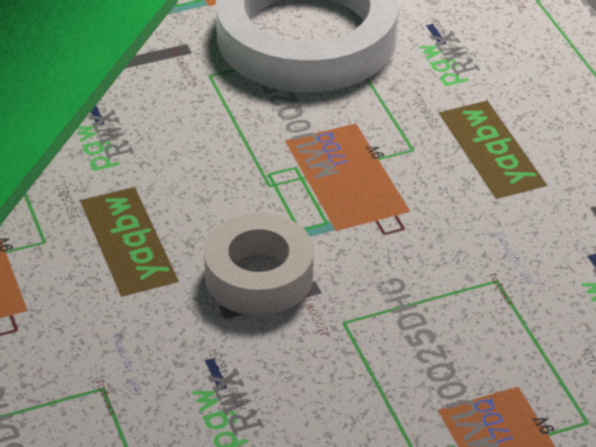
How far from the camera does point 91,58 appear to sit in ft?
3.573

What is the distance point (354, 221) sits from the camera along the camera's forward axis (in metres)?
1.005

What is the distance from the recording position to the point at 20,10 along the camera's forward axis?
44.18 inches

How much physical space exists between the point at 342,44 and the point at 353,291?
0.592 feet

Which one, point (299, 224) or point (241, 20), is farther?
point (241, 20)

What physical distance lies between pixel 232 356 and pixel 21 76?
0.804 ft

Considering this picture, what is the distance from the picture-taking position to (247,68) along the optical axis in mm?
1089

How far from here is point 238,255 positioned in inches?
38.58

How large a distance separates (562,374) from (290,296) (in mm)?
144

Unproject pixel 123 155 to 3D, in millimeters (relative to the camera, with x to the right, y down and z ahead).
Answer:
(-99, -38, 1043)

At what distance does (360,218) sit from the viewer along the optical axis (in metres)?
1.007

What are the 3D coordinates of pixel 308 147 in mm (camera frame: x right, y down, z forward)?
(6, -43, 1049)

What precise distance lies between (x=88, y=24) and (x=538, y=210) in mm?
299

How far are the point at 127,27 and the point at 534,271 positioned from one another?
0.300m

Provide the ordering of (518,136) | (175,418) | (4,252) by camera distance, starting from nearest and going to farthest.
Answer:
(175,418), (4,252), (518,136)

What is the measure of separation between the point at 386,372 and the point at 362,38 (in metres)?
0.242

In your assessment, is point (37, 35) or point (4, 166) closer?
point (4, 166)

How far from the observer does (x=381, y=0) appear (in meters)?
1.110

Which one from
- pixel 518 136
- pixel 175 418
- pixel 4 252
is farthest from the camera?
pixel 518 136

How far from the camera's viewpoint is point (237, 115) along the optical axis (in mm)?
1070

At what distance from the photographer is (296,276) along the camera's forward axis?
94.7 centimetres

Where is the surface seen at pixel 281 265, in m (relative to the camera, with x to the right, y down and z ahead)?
(-0.008, 0.022, 0.953)

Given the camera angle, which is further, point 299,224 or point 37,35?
point 37,35
